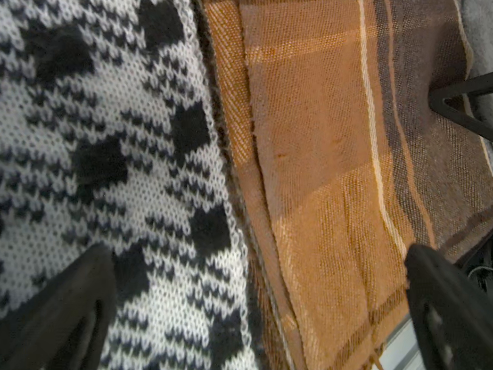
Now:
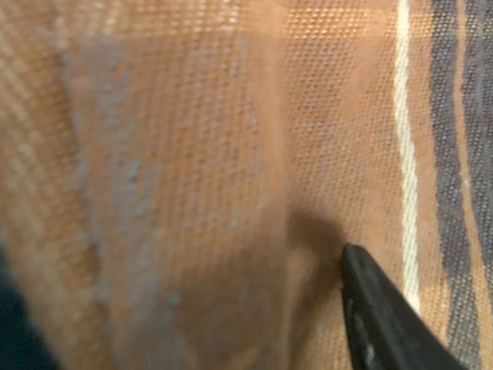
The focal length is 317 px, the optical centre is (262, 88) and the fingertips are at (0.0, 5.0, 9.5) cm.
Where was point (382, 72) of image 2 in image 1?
[355, 58]
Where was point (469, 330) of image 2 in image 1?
[402, 172]
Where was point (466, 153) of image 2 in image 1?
[395, 91]
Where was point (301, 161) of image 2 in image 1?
[328, 102]
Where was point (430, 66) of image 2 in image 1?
[377, 51]
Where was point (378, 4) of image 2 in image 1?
[351, 27]
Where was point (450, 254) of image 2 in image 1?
[391, 139]
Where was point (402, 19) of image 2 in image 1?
[362, 31]
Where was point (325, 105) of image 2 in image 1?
[333, 77]
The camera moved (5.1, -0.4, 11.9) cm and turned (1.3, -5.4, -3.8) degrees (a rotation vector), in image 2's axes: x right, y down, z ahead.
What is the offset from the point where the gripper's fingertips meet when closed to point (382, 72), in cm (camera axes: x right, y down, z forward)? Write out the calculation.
Match in image 1: (355, 58)
Lens distortion: small
Without the rotation = (355, 58) rotated by (-1.3, 5.4, 3.8) degrees = (390, 72)
Shift in x = 390 − 382 = 8 px, too small to triangulate
Depth by eye ≈ 10.6 cm
Right of the camera = (x − centre x) × depth ÷ focal length = (382 − 262) × 10.6 ÷ 317 = 4.0 cm
Down from the camera = (y − centre y) × depth ÷ focal length = (72 − 88) × 10.6 ÷ 317 = -0.5 cm
From the fingertips = (right, down, depth) − fingertips = (4.0, -0.5, 10.6) − (0.0, 5.0, 9.5) = (4.0, -5.5, 1.1) cm
Between the fingers? no
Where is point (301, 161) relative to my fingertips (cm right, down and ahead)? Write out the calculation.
Match in image 1: (328, 102)
Lens distortion: small
Without the rotation = (328, 102) rotated by (-1.3, 5.4, 3.8) degrees = (359, 115)
Shift in x = 359 − 301 = 58 px
Pixels from centre = 359 − 262 = 97 px
Depth = (focal length × move right − pixels from centre × move ahead) ÷ shift = (317 × 5.1 − 97 × 11.9) ÷ 58 = (1616.7 − 1154.3) ÷ 58 = 462.4 ÷ 58 = 8.0 cm
Right of the camera ≈ 1.0 cm
Down from the camera ≈ 1.7 cm
From the fingertips = (right, down, depth) − fingertips = (1.0, 1.7, 8.0) − (0.0, 5.0, 9.5) = (1.0, -3.3, -1.5) cm
Between the fingers? no
